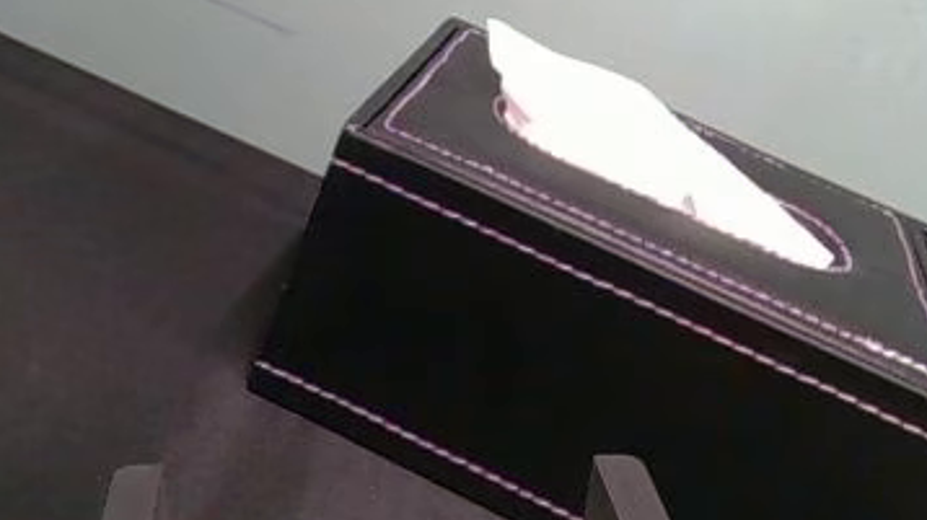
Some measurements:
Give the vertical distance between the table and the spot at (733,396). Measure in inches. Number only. 2.9
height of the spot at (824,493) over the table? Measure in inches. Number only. 2.3
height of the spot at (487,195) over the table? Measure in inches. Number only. 3.7
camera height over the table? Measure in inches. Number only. 8.1
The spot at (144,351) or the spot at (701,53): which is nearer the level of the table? spot at (144,351)
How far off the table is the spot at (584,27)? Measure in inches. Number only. 1.5
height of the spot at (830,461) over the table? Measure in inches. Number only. 2.7
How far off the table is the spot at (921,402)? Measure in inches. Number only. 3.7
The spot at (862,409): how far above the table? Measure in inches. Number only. 3.3
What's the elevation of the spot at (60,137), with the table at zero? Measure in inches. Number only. 0.0
